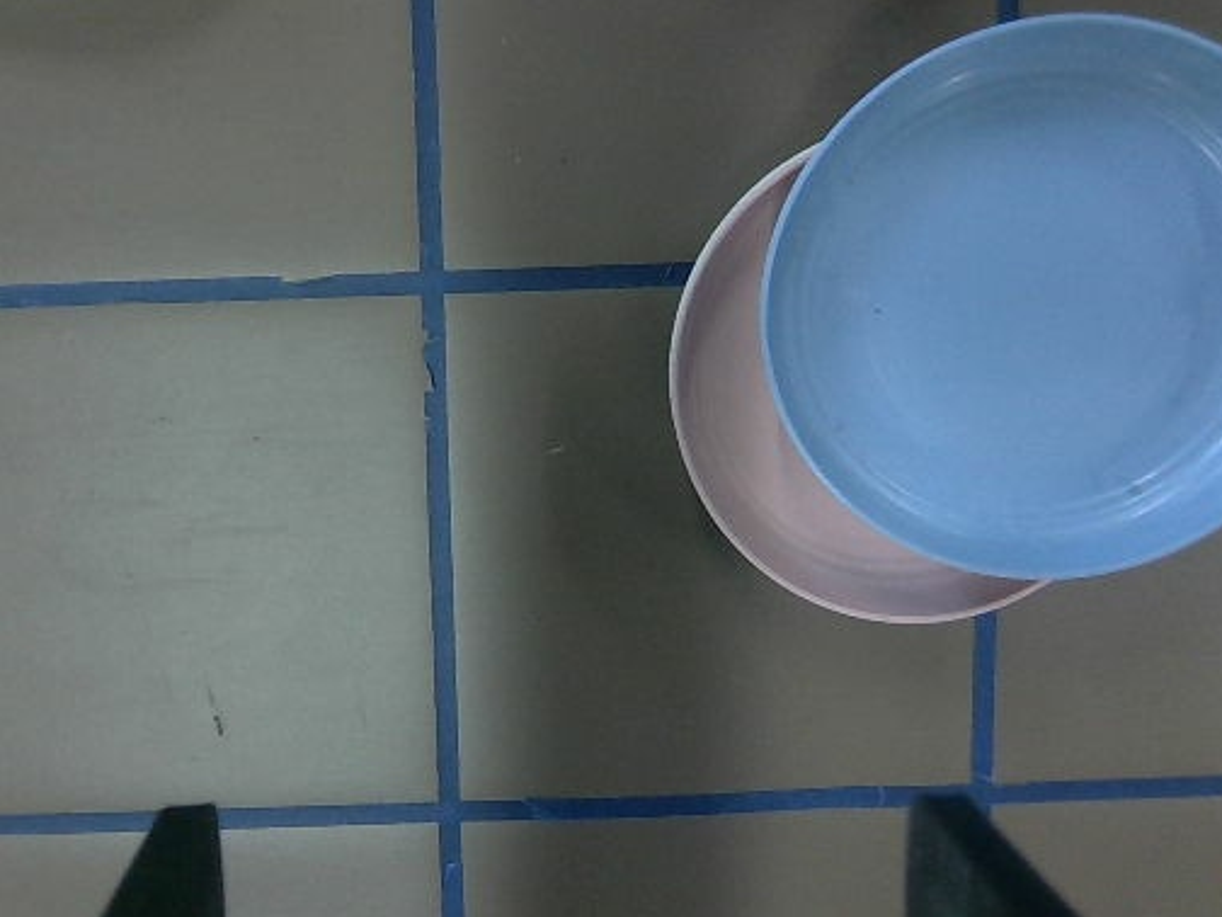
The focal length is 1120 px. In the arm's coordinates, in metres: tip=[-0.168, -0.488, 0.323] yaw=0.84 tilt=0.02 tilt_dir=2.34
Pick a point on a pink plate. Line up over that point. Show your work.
Pink plate: at (750, 476)
Going straight down, the gripper lands at: (503, 486)
Gap right in the picture ~ 0.104 m
Gap up in the picture ~ 0.003 m
Picture right, in the arm's axes = (cos(yaw), sin(yaw)) = (cos(0.84), sin(0.84)) = (0.667, 0.745)
Picture up, in the arm's axes = (-sin(yaw), cos(yaw)) = (-0.745, 0.667)
Move = gap right * picture right + gap up * picture up = 0.104 * (0.667, 0.745) + 0.003 * (-0.745, 0.667) = (0.067, 0.079) m
Goal = tip + move = (-0.168, -0.488) + (0.067, 0.079) = (-0.101, -0.409) m
Length of the move = sqrt(0.067**2 + 0.079**2) = 0.104 m
Lined up before moving (within 0.02 m)? 0.104 >= 0.02, so no
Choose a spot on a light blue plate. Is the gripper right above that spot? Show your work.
Light blue plate: at (1000, 306)
Going straight down, the gripper lands at: (503, 486)
Gap right in the picture ~ 0.195 m
Gap up in the picture ~ 0.071 m
Picture right, in the arm's axes = (cos(yaw), sin(yaw)) = (cos(0.84), sin(0.84)) = (0.667, 0.745)
Picture up, in the arm's axes = (-sin(yaw), cos(yaw)) = (-0.745, 0.667)
Move = gap right * picture right + gap up * picture up = 0.195 * (0.667, 0.745) + 0.071 * (-0.745, 0.667) = (0.077, 0.193) m
Goal = tip + move = (-0.168, -0.488) + (0.077, 0.193) = (-0.091, -0.295) m
Length of the move = sqrt(0.077**2 + 0.193**2) = 0.208 m
Lined up (within 0.02 m)? 0.208 >= 0.02, so no
